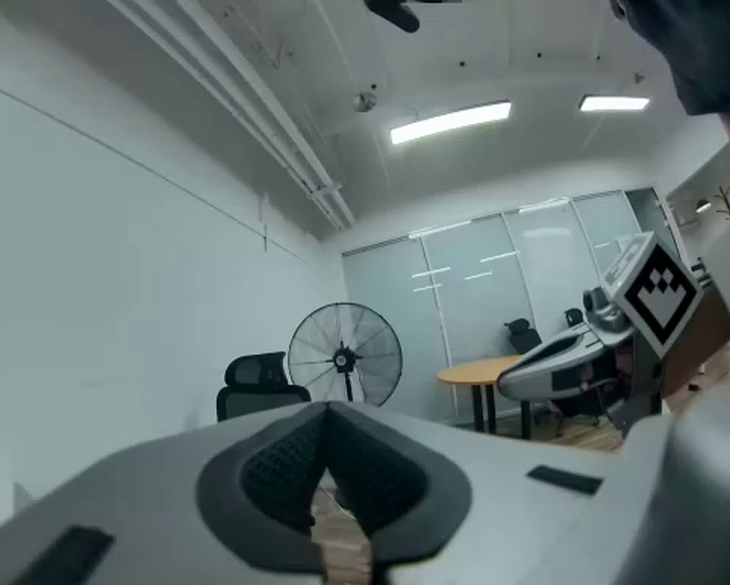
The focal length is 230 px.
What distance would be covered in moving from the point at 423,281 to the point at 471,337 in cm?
85.6

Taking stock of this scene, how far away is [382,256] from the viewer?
292.4 cm

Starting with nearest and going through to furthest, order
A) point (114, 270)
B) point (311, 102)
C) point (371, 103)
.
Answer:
point (114, 270)
point (371, 103)
point (311, 102)

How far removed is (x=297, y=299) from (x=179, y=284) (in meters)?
1.270

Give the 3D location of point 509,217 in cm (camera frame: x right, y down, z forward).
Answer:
(183.1, -92.0, 263.7)

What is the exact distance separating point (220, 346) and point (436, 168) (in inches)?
127.75

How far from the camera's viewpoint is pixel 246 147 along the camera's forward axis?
1.749 metres

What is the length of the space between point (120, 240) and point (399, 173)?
317.0cm

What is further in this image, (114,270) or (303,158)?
(303,158)

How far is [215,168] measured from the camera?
1.327 m

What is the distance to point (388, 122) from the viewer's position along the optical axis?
2347 mm

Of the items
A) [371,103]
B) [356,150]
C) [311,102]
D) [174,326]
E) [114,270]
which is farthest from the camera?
[356,150]

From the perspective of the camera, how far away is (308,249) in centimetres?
265.5

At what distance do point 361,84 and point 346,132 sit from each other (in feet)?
2.317

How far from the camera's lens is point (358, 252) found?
2.998 meters

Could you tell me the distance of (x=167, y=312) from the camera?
2.733 feet

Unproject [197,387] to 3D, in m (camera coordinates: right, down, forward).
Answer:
(-0.824, 0.489, 0.909)

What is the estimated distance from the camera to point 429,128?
1.755m

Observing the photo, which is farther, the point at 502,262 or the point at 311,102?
the point at 502,262

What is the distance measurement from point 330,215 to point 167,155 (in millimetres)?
1908

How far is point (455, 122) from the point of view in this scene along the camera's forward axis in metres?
1.714

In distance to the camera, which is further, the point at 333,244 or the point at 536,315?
the point at 333,244

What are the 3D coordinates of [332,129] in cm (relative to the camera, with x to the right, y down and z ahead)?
(-31.4, -187.3, 227.7)
